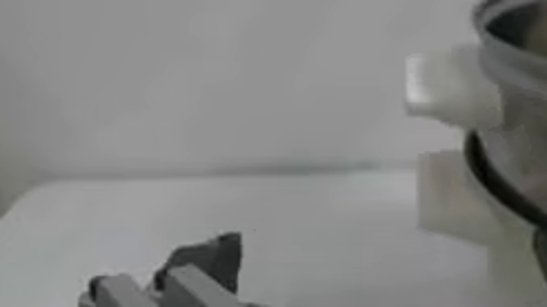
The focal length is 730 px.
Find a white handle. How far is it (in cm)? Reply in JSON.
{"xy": [450, 94], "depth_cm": 34.4}
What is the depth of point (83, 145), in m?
0.734
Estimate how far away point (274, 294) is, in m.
0.531
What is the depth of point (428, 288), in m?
0.533
